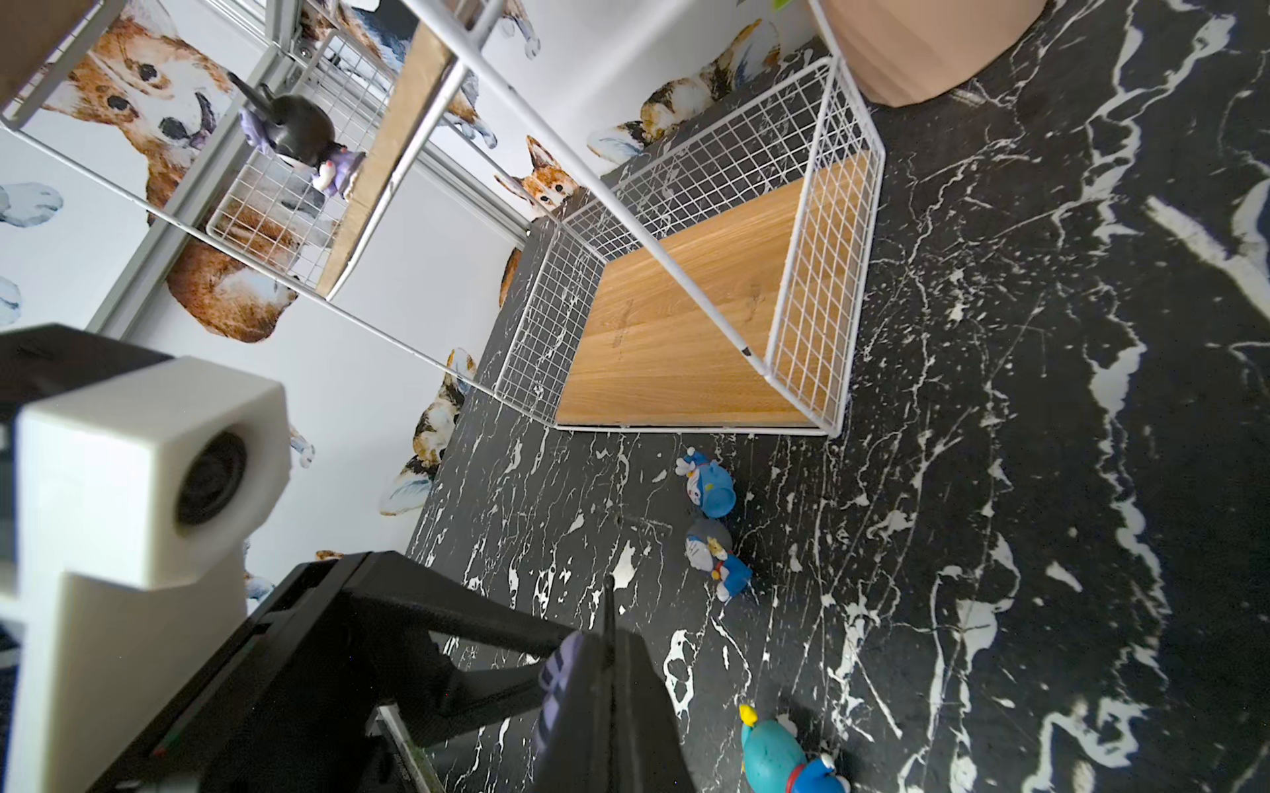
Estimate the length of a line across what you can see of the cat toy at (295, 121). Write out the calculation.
True size ≈ 3.3 cm
Edges: (275, 153), (310, 100)
Size in pixels = √((310 − 275)² + (153 − 100)²) = 64 px
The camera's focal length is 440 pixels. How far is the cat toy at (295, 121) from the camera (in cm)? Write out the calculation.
Depth = focal length × true size ÷ size in pixels = 440 × 3.3 ÷ 64 = 22.7 cm
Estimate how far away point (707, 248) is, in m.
0.398
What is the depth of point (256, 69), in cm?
63.1
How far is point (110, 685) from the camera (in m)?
0.080
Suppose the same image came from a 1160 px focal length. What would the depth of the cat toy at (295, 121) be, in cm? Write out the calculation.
Depth = focal length × true size ÷ size in pixels = 1160 × 3.3 ÷ 64 = 59.8 cm
